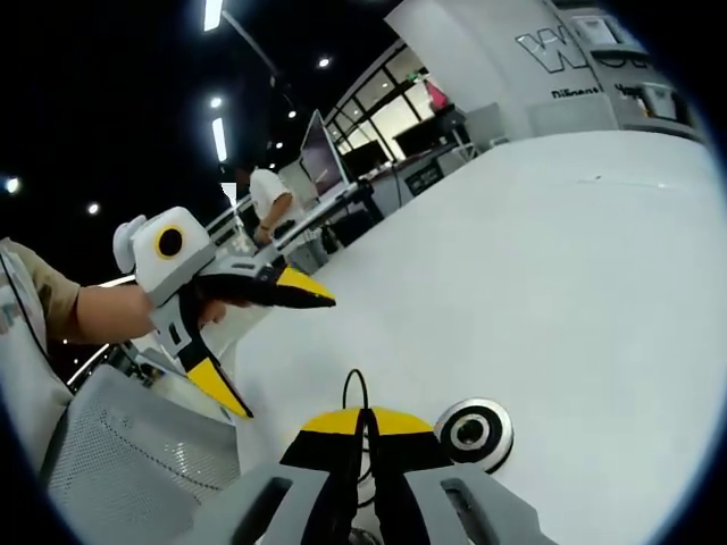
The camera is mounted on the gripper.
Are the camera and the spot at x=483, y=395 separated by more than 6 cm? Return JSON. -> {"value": true}
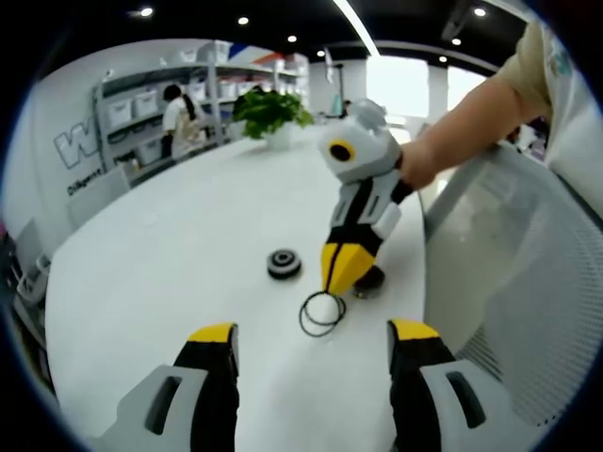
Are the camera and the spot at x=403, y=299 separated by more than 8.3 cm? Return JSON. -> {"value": true}
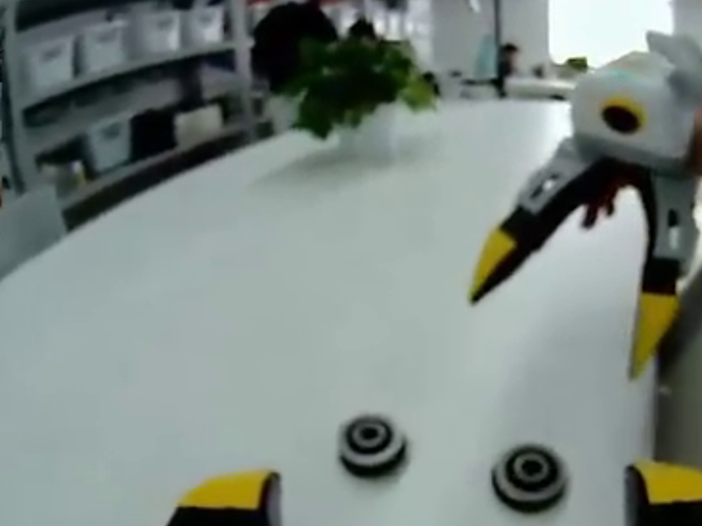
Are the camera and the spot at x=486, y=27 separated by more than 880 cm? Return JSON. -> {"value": false}
